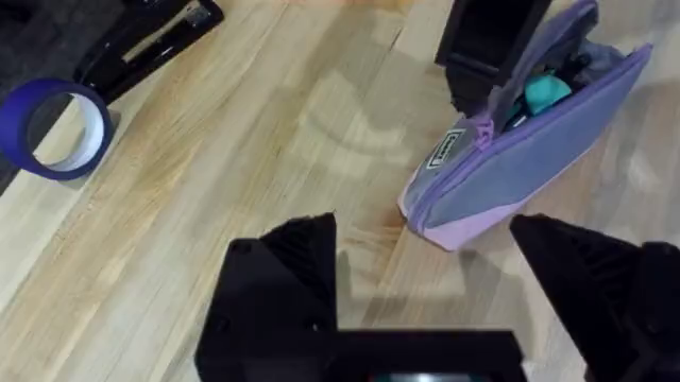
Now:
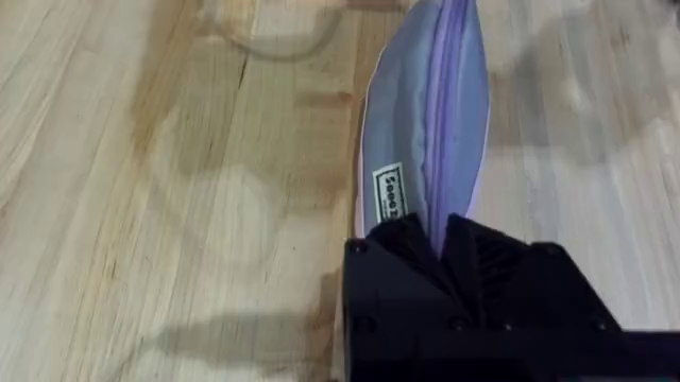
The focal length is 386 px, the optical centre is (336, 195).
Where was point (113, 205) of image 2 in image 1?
[288, 111]
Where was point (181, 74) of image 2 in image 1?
[352, 34]
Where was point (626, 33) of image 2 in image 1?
out of view
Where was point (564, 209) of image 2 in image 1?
[623, 207]
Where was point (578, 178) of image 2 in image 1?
[650, 187]
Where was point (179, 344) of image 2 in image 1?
[304, 205]
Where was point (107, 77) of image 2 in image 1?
[304, 27]
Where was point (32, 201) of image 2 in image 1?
[244, 97]
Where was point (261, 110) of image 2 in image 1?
[400, 71]
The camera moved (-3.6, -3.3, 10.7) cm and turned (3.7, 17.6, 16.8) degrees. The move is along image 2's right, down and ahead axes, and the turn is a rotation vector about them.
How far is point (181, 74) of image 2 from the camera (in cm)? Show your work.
In image 1: (352, 34)
Lens distortion: small
Without the rotation = (352, 34) rotated by (-3.7, -17.6, -16.8) degrees = (188, 75)
Shift in x = 188 - 181 = 7 px, too small to triangulate
Depth: about 31.0 cm
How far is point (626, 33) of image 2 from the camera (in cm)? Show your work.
In image 1: out of view, so can't triangulate
Depth: about 35.7 cm
